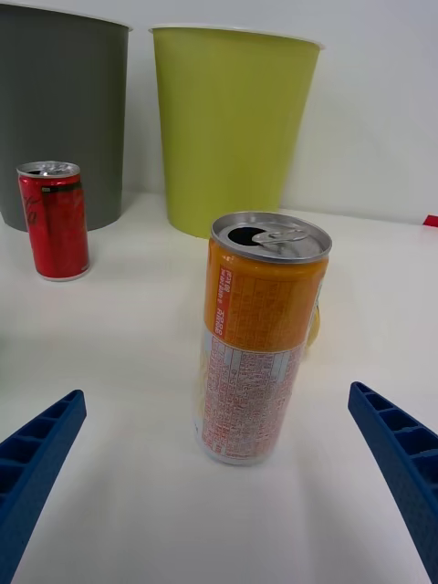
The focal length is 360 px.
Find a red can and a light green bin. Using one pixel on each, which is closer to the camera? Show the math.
Red can: at (55, 220), depth ≈ 32.2 cm
Light green bin: at (233, 129), depth ≈ 39.5 cm
Comparison: 32.2 < 39.5
Answer: red can
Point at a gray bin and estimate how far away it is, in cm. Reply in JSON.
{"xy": [64, 119], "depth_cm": 37.7}
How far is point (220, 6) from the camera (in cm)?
47.6
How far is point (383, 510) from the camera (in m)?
0.191
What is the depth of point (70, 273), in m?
0.355
